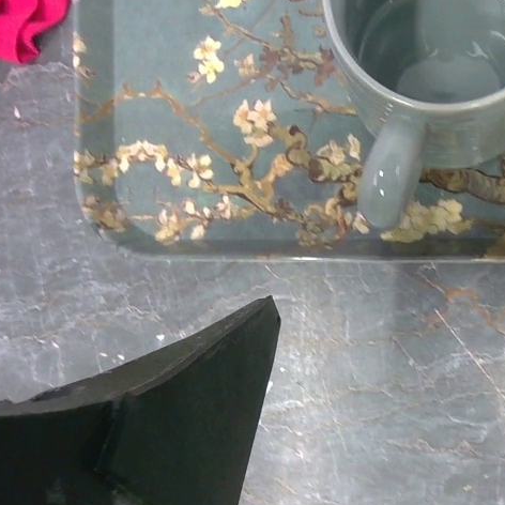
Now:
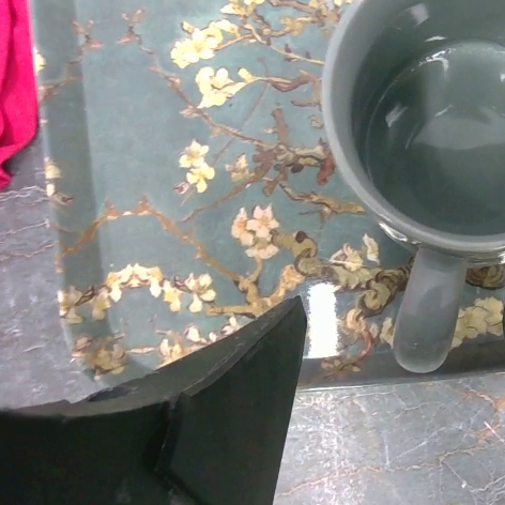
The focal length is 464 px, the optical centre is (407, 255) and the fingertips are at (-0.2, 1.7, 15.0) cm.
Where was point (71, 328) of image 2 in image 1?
[82, 186]
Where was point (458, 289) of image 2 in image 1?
[414, 158]
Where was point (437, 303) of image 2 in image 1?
[393, 168]
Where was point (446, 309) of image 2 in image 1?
[401, 175]
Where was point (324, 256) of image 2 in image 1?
[312, 149]
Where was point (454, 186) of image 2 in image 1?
[428, 87]
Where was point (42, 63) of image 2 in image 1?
out of view
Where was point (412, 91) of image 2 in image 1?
[406, 14]
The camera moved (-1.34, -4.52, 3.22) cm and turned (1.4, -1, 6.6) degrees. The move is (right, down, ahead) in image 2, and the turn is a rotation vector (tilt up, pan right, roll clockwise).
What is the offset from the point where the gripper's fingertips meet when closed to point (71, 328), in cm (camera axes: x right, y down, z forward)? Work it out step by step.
Match in image 1: (82, 186)
Lens distortion: small
With the camera's turn undone = (82, 186) rotated by (-1.4, 1, -6.6) degrees = (90, 235)
Parallax in y = 235 - 328 = -93 px
Pixels from centre = 235 - 255 = -20 px
Depth = (focal length * move down - pixels from centre * move ahead) / parallax = (464 * (-4.52) - (-20) * 3.22) / (-93) = (-2097.28 - (-64.4)) / (-93) = -2032.88 / (-93) = 21.9 cm
Right of the camera ~ -16.1 cm
Down from the camera ~ 3.5 cm
Offset = (right, down, depth) - fingertips = (-16.1, 3.5, 21.9) - (-0.2, 1.7, 15.0) = (-15.9, 1.8, 6.9) cm
Between the fingers? no
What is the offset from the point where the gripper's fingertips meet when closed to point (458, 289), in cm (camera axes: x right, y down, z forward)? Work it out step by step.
Match in image 1: (414, 158)
Lens distortion: small
With the camera's turn undone = (414, 158) rotated by (-1.4, 1, -6.6) degrees = (412, 169)
Parallax in y = 169 - 289 = -120 px
Pixels from centre = 169 - 255 = -86 px
Depth = (focal length * move down - pixels from centre * move ahead) / parallax = (464 * (-4.52) - (-86) * 3.22) / (-120) = (-2097.28 - (-276.92)) / (-120) = -1820.36 / (-120) = 15.2 cm
Right of the camera = (x - centre x) * depth / focal length = (458 - 407) * 15.2 / 464 = 1.7 cm
Down from the camera = (y - centre y) * depth / focal length = (289 - 255) * 15.2 / 464 = 1.1 cm
Offset = (right, down, depth) - fingertips = (1.7, 1.1, 15.2) - (-0.2, 1.7, 15.0) = (1.9, -0.6, 0.2) cm
Between the fingers? maybe
